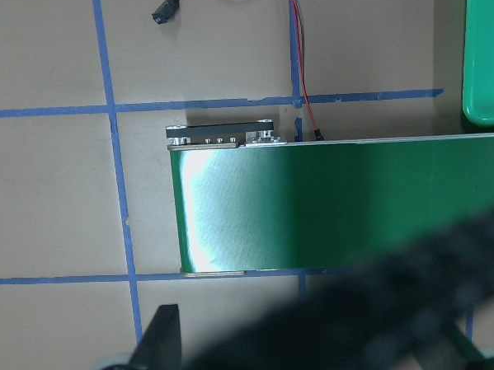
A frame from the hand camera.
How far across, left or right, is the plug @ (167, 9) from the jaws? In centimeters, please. 12.7 left
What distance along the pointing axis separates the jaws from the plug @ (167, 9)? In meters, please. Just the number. 0.316
